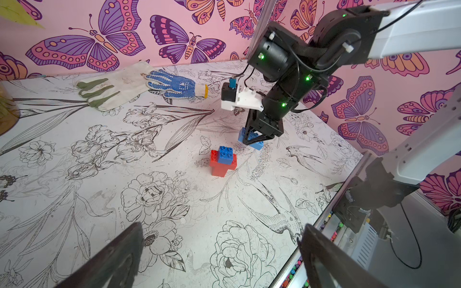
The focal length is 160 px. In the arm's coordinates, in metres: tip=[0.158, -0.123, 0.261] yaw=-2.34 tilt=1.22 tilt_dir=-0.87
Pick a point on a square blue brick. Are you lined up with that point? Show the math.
Square blue brick: pixel (226, 154)
Where the gripper would land if it went straight down: (184, 275)
Error right in the picture ≈ 0.053 m
Error up in the picture ≈ 0.196 m
Picture right, in the arm's axes = (cos(yaw), sin(yaw)) = (cos(-2.34), sin(-2.34)) = (-0.696, -0.718)
Picture up, in the arm's axes = (-sin(yaw), cos(yaw)) = (0.718, -0.696)
Move = error right × picture right + error up × picture up = 0.053 × (-0.696, -0.718) + 0.196 × (0.718, -0.696) = (0.104, -0.174) m
New position = tip + move = (0.158, -0.123) + (0.104, -0.174) = (0.262, -0.297) m
Distance to move = √(0.104² + (-0.174)²) = 0.203 m
Lined up (within 0.02 m)? 0.203 ≥ 0.02, so no
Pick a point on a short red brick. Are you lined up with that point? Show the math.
Short red brick: pixel (219, 172)
Where the gripper would land if it went straight down: (184, 275)
Error right in the picture ≈ 0.053 m
Error up in the picture ≈ 0.187 m
Picture right, in the arm's axes = (cos(yaw), sin(yaw)) = (cos(-2.34), sin(-2.34)) = (-0.696, -0.718)
Picture up, in the arm's axes = (-sin(yaw), cos(yaw)) = (0.718, -0.696)
Move = error right × picture right + error up × picture up = 0.053 × (-0.696, -0.718) + 0.187 × (0.718, -0.696) = (0.097, -0.168) m
New position = tip + move = (0.158, -0.123) + (0.097, -0.168) = (0.255, -0.291) m
Distance to move = √(0.097² + (-0.168)²) = 0.194 m
Lined up (within 0.02 m)? 0.194 ≥ 0.02, so no
